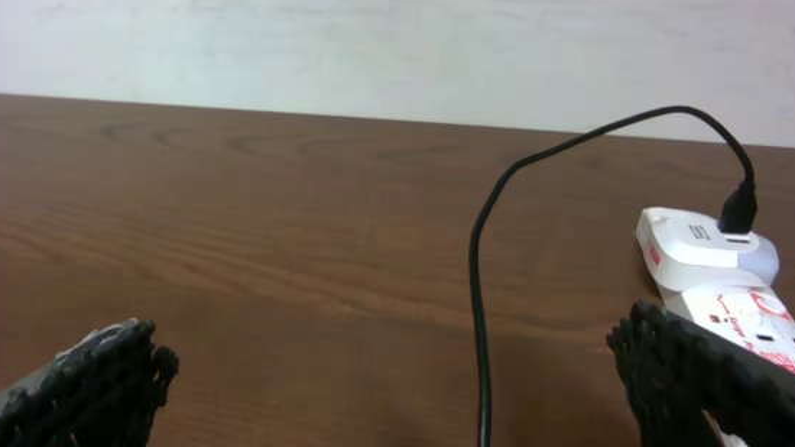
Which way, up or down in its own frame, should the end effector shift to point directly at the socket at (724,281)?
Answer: down
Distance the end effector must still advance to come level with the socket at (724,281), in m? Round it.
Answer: about 0.18 m
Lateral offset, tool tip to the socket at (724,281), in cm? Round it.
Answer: right: 23 cm
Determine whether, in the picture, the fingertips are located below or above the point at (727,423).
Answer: above
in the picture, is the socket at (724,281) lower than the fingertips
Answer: no
